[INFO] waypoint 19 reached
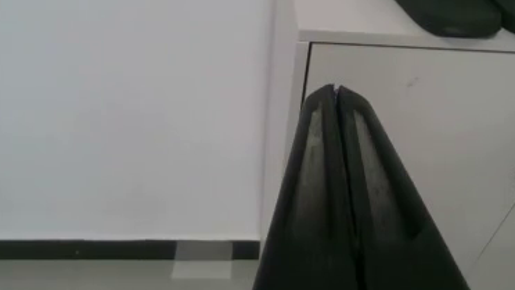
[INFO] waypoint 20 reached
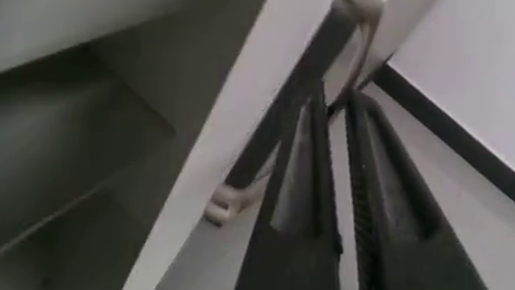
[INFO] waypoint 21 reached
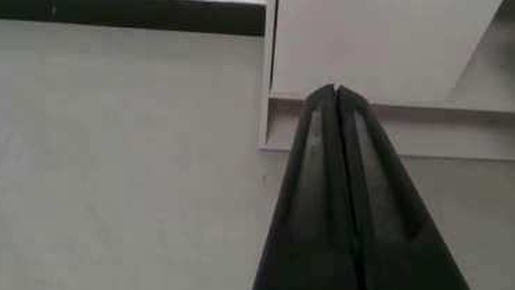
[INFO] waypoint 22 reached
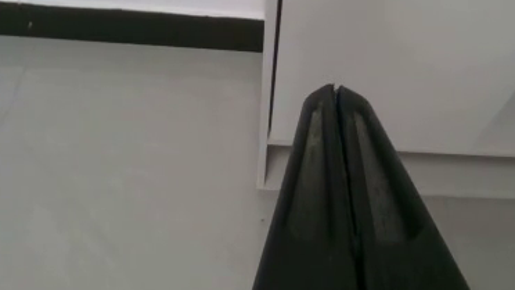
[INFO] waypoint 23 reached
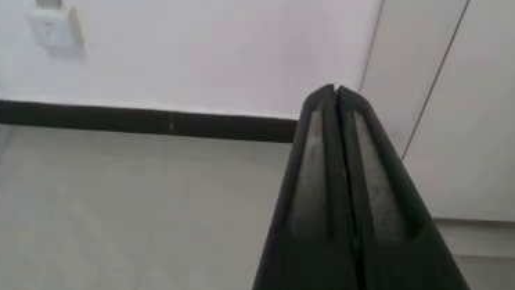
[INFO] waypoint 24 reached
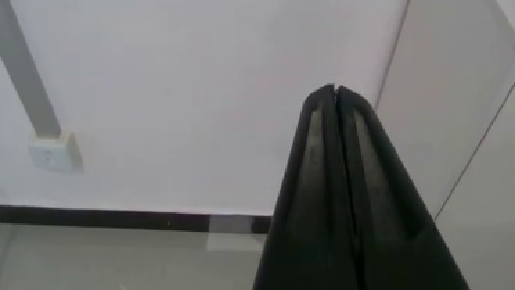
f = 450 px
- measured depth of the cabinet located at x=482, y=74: 13.5 in.
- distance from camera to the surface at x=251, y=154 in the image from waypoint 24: 30.9 in.
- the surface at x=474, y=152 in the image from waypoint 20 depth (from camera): 44.3 in.
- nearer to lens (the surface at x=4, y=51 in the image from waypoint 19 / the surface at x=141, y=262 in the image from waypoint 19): The surface at x=4, y=51 in the image from waypoint 19.
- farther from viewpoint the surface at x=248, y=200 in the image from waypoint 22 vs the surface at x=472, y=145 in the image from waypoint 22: The surface at x=248, y=200 in the image from waypoint 22.
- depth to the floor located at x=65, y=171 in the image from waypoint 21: 25.2 in.
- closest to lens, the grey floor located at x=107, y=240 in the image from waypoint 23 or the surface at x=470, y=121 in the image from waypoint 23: The surface at x=470, y=121 in the image from waypoint 23.
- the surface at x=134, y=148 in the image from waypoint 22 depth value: 24.7 in.
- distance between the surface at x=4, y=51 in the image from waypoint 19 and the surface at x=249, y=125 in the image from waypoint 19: 13.3 in.
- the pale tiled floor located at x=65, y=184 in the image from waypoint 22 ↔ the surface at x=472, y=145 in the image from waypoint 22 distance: 19.6 in.
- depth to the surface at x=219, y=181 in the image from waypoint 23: 33.8 in.
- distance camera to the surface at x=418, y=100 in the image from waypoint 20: 46.2 in.
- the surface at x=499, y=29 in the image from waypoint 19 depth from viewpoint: 11.3 in.
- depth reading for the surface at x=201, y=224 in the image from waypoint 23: 31.8 in.
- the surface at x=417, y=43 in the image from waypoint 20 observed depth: 44.1 in.
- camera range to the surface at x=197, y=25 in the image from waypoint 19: 22.5 in.
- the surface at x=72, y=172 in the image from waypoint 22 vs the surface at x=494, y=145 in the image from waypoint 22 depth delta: 4.4 in.
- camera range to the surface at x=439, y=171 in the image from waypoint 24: 17.0 in.
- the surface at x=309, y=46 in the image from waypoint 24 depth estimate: 24.1 in.
